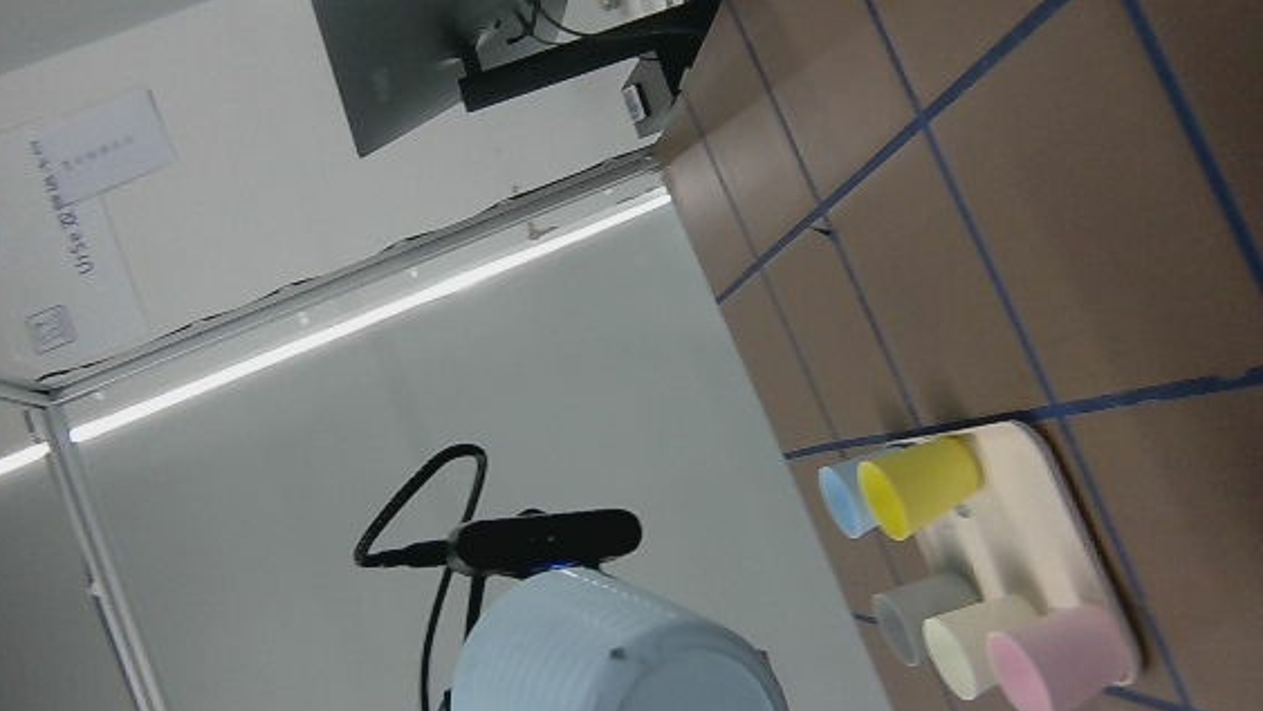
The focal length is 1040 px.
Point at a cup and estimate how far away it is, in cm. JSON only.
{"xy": [911, 483], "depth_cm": 91.4}
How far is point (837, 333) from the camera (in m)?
1.10
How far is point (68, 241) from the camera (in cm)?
261.7
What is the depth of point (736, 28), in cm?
104.4
